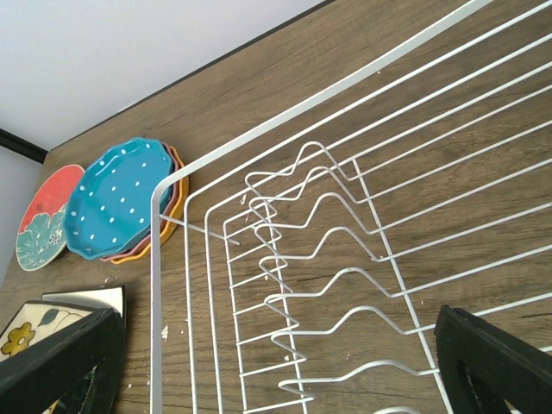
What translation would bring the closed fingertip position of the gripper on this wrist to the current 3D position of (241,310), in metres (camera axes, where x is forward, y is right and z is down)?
(0.279, -0.039, 0.081)

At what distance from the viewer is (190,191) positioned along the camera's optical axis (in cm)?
49.4

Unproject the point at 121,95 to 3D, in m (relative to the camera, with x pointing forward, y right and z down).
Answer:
(0.706, -0.324, -0.236)

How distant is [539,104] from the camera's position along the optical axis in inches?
11.57

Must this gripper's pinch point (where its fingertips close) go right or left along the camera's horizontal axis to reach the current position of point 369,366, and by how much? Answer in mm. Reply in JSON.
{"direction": "right", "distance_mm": 77}

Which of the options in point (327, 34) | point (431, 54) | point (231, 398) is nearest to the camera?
point (231, 398)

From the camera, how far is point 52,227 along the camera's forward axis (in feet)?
2.144

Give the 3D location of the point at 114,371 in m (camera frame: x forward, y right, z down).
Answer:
(0.090, -0.043, 0.044)

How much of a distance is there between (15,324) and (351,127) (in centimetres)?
56.1

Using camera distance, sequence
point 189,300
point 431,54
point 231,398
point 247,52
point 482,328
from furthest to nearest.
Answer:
point 247,52, point 431,54, point 231,398, point 189,300, point 482,328

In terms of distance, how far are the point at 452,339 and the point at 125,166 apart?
538 millimetres

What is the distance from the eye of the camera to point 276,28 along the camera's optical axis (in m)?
0.564

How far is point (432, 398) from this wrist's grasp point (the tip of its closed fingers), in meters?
0.231

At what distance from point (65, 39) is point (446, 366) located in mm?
726

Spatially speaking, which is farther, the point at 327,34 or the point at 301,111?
the point at 327,34

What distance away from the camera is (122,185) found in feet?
1.679

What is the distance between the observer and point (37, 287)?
0.618 m

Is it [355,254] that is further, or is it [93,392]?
[355,254]

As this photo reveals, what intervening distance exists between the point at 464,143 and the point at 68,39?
0.646 m

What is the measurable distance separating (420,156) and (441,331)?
0.901ft

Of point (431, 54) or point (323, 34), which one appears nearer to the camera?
point (431, 54)

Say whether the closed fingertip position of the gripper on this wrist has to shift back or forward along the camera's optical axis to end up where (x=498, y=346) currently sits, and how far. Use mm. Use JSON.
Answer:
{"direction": "back", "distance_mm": 27}

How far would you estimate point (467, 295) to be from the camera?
0.270 meters

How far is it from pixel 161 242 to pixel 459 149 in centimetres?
38.3

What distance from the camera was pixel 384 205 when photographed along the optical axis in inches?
13.14

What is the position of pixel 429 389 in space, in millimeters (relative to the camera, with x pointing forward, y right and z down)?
(260, 121, 142)

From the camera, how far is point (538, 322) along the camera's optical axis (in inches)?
9.51
